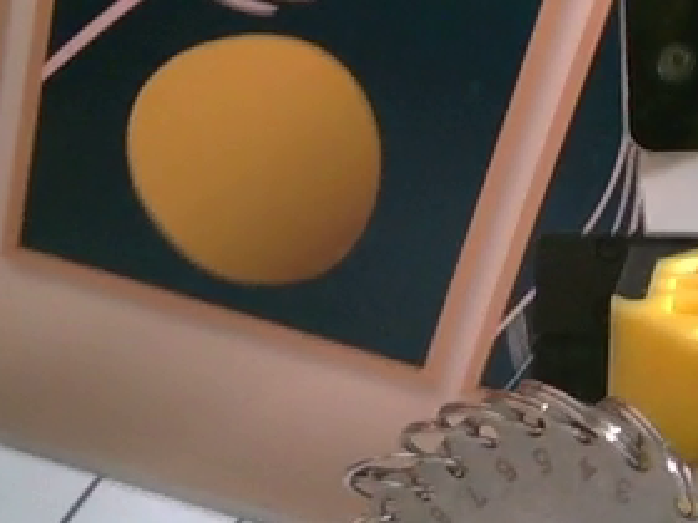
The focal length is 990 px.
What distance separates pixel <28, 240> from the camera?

75.6 cm

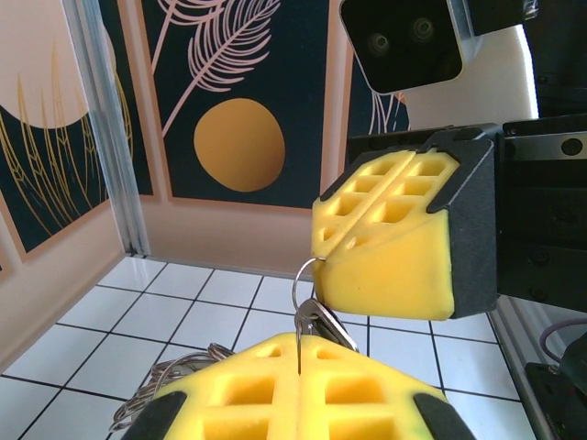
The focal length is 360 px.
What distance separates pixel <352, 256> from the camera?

10.2 cm

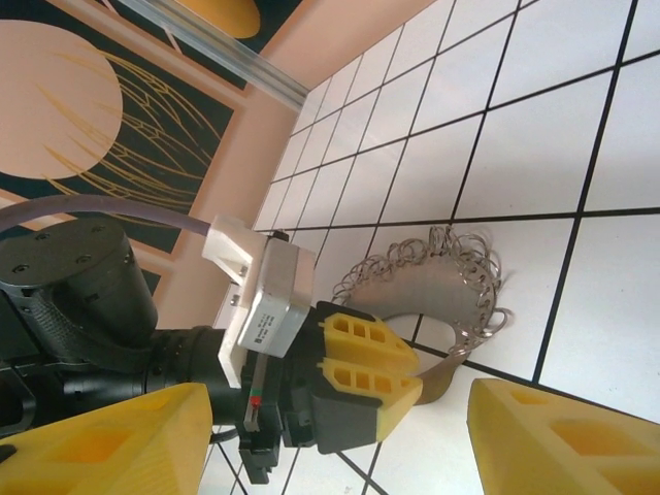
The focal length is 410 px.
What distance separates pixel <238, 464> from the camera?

45.4 cm

